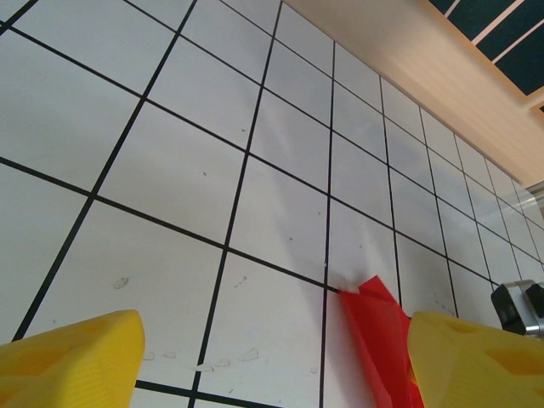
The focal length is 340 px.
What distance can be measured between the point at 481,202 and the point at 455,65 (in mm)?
237

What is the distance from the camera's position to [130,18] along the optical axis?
30.5 centimetres

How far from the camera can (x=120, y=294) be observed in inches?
8.02

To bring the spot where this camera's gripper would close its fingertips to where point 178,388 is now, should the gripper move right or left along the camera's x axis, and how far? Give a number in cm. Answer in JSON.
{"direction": "left", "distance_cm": 5.7}

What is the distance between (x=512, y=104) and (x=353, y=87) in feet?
1.148

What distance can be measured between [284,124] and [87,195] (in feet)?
0.701

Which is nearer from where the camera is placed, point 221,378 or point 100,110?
point 221,378

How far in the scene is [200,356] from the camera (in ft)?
0.703

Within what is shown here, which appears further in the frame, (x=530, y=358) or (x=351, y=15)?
(x=351, y=15)

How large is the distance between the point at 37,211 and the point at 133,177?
0.207ft

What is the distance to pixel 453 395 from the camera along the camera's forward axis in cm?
7.3

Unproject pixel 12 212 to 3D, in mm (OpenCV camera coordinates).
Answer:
(-148, 4, 191)

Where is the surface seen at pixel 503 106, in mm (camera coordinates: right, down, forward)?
(434, -185, 620)

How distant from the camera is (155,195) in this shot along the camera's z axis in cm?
24.5

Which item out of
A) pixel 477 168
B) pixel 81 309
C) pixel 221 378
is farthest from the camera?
pixel 477 168

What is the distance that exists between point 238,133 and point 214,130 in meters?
0.025

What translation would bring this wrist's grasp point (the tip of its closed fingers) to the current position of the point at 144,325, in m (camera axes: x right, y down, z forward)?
(-0.078, 0.039, 0.110)

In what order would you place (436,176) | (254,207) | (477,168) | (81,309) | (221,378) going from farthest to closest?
(477,168)
(436,176)
(254,207)
(221,378)
(81,309)

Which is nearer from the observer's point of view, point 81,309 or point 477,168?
point 81,309

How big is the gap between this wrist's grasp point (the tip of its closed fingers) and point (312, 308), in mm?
195

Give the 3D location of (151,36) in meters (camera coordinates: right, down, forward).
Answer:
(-0.110, -0.158, 0.310)

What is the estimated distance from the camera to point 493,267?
1.618ft

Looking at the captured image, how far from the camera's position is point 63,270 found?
19.2 centimetres

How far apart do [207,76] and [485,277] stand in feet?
1.475

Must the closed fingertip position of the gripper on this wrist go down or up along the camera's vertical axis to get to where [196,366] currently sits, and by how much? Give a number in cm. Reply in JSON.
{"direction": "down", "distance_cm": 6.7}

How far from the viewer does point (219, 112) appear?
0.316 meters

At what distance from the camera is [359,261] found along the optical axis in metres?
0.335
